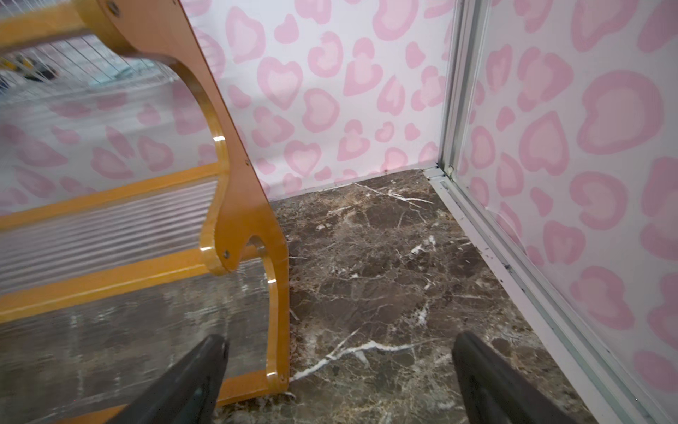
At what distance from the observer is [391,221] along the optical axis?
0.389 meters

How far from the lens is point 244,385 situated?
236mm

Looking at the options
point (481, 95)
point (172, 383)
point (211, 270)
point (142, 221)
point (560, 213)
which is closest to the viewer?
point (172, 383)

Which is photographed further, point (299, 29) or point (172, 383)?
point (299, 29)

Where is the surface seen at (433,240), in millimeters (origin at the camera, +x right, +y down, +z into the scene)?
(143, 37, 350)

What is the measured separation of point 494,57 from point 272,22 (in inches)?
13.05

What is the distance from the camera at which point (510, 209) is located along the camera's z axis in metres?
0.382

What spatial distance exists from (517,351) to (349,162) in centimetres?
37.9

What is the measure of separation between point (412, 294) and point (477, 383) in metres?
0.227

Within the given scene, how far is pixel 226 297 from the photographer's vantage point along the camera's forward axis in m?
0.335

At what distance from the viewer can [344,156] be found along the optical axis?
19.27 inches

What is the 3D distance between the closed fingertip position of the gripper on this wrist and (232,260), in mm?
121

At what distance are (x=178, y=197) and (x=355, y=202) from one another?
0.275 meters

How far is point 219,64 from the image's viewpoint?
14.64 inches

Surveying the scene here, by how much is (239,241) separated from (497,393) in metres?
0.188

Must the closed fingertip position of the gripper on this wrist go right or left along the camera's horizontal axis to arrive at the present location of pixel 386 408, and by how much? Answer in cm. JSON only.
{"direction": "right", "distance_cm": 4.7}

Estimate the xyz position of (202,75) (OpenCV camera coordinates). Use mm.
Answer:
(-115, -110, 203)

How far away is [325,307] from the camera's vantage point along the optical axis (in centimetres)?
30.4

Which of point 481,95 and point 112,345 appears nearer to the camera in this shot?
point 112,345

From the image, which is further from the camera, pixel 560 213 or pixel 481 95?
pixel 481 95

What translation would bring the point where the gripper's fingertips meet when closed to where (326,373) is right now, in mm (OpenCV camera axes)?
(-11, 109, 157)

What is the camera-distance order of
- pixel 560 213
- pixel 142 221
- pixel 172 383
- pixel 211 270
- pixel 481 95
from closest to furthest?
pixel 172 383 → pixel 211 270 → pixel 142 221 → pixel 560 213 → pixel 481 95

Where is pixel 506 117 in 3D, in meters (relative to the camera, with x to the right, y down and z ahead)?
(0.253, -0.131, 0.352)

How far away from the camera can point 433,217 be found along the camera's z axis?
0.381 metres

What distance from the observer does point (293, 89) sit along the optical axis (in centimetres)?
40.5

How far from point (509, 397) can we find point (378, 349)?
0.217 metres

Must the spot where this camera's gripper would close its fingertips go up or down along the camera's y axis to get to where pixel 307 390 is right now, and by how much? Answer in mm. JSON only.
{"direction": "down", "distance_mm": 121}
